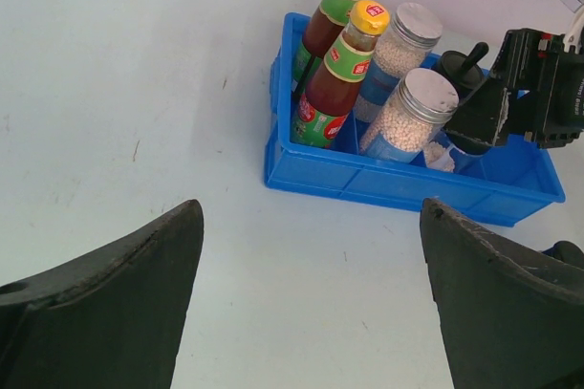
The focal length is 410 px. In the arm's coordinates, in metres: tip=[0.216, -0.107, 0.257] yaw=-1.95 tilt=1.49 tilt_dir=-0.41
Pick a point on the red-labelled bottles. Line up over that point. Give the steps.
Red-labelled bottles: at (338, 64)
Spot straight below the gripper: (210, 341)
Error right in the image ≈ 0.065 m
Error up in the image ≈ 0.211 m
Image right, in the arm's axes = (cos(yaw), sin(yaw)) = (cos(-1.95), sin(-1.95)) = (-0.370, -0.929)
Image up, in the arm's axes = (-sin(yaw), cos(yaw)) = (0.929, -0.370)
Move = error right × image right + error up × image up = 0.065 × (-0.370, -0.929) + 0.211 × (0.929, -0.370) = (0.172, -0.138) m
Goal = tip + move = (0.216, -0.107) + (0.172, -0.138) = (0.388, -0.245) m
Length of the move = √(0.172² + (-0.138)²) = 0.221 m
Already lined up (within 0.02 m)? 0.221 ≥ 0.02, so no
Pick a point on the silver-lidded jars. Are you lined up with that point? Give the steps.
Silver-lidded jars: at (415, 107)
Spot straight below the gripper: (210, 341)
Error right in the image ≈ 0.136 m
Error up in the image ≈ 0.178 m
Image right, in the arm's axes = (cos(yaw), sin(yaw)) = (cos(-1.95), sin(-1.95)) = (-0.370, -0.929)
Image up, in the arm's axes = (-sin(yaw), cos(yaw)) = (0.929, -0.370)
Move = error right × image right + error up × image up = 0.136 × (-0.370, -0.929) + 0.178 × (0.929, -0.370) = (0.115, -0.192) m
Goal = tip + move = (0.216, -0.107) + (0.115, -0.192) = (0.331, -0.299) m
Length of the move = √(0.115² + (-0.192)²) = 0.224 m
Lined up (within 0.02 m)? 0.224 ≥ 0.02, so no
